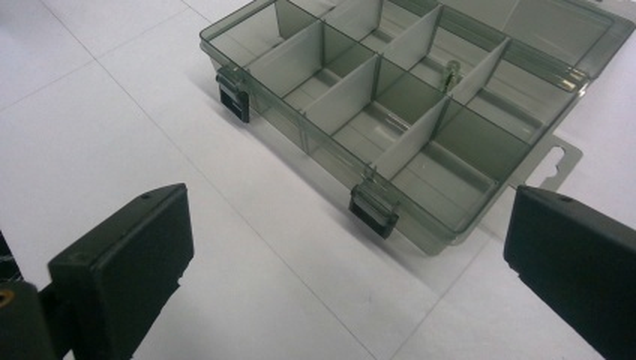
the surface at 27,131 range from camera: 22.8 centimeters.
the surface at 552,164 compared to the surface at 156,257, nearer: The surface at 156,257.
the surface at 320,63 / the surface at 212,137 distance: 9.3 centimeters.
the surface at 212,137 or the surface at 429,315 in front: The surface at 429,315.
